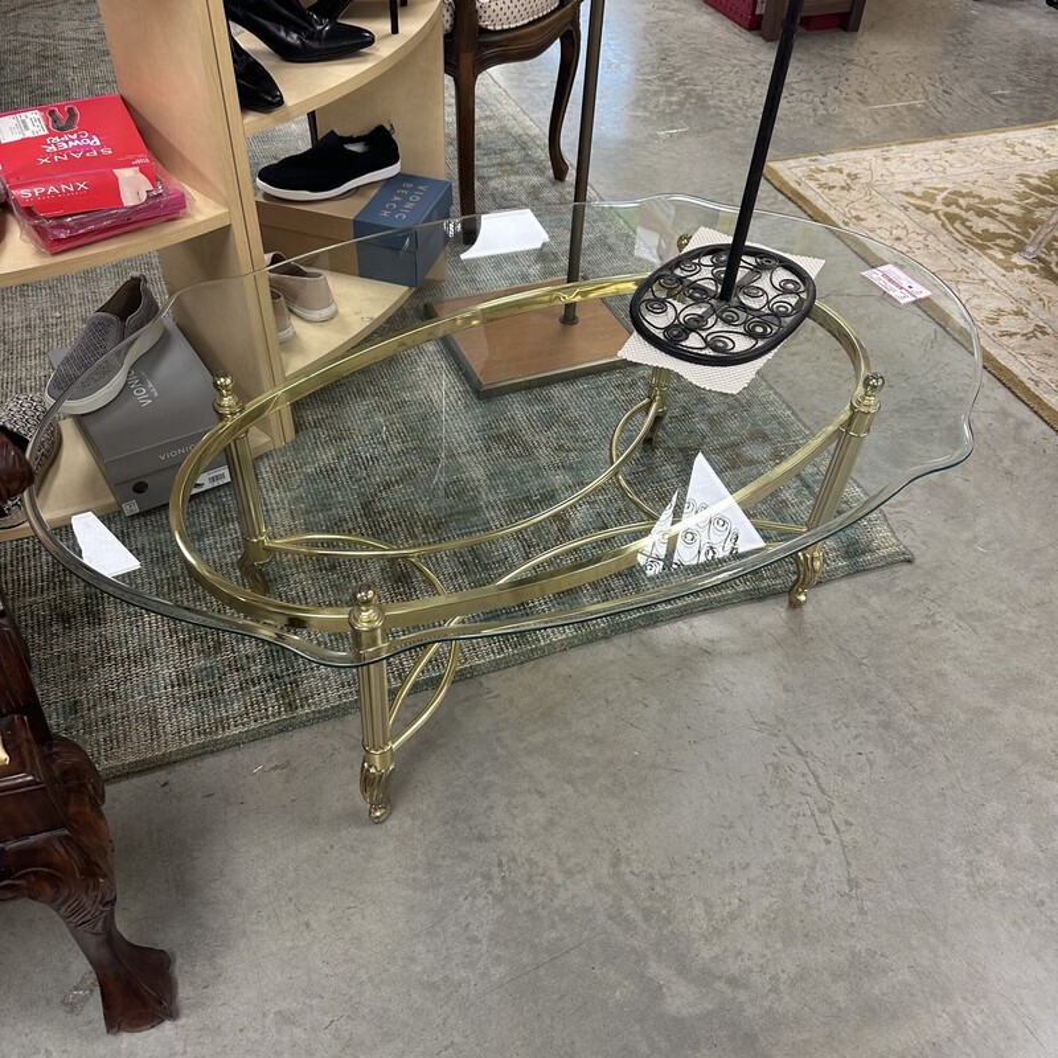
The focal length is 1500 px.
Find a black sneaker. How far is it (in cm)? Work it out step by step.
Pixel: (332, 167)
Edge pixels: (258, 187), (398, 148)
Span in pixels = sqrt((398 - 258)^2 + (187 - 148)^2) = 145 px
Actual span ≈ 24.9 cm
Depth = focal length * actual span / span in pixels = 1500 * 24.9 / 145 = 257.6 cm
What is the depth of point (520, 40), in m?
2.90
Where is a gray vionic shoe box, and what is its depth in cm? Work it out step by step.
Pixel: (154, 425)
Edge pixels: (127, 513), (179, 331)
Span in pixels = sqrt((179 - 127)^2 + (513 - 331)^2) = 189 px
Actual span ≈ 26.0 cm
Depth = focal length * actual span / span in pixels = 1500 * 26.0 / 189 = 206.3 cm
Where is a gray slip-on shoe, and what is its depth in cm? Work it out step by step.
Pixel: (106, 349)
Edge pixels: (64, 411), (150, 288)
Span in pixels = sqrt((150 - 64)^2 + (411 - 288)^2) = 150 px
Actual span ≈ 21.6 cm
Depth = focal length * actual span / span in pixels = 1500 * 21.6 / 150 = 216.0 cm
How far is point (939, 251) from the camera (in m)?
3.17
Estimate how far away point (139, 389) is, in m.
2.08
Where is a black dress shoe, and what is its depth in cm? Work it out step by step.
Pixel: (254, 81)
Edge pixels: (228, 35), (270, 109)
Span in pixels = sqrt((270 - 228)^2 + (109 - 35)^2) = 85 px
Actual span ≈ 12.2 cm
Depth = focal length * actual span / span in pixels = 1500 * 12.2 / 85 = 215.3 cm
